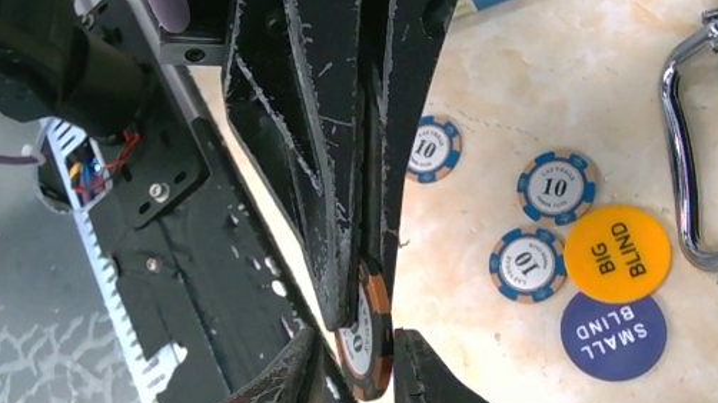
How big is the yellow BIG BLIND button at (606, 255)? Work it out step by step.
Actual span ≈ 4.9 cm
Edge pixels: (564, 255), (671, 255)
Span in pixels = 671 − 564 = 107 px
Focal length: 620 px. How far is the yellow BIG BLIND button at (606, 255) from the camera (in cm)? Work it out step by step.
Distance from the camera = focal length × actual span / span in pixels = 620 × 4.9 / 107 = 28.4 cm
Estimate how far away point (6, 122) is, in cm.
52.6
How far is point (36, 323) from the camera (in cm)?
46.2
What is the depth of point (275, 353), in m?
0.372
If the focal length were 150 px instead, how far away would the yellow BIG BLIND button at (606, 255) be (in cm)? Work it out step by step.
Distance from the camera = focal length × actual span / span in pixels = 150 × 4.9 / 107 = 6.9 cm
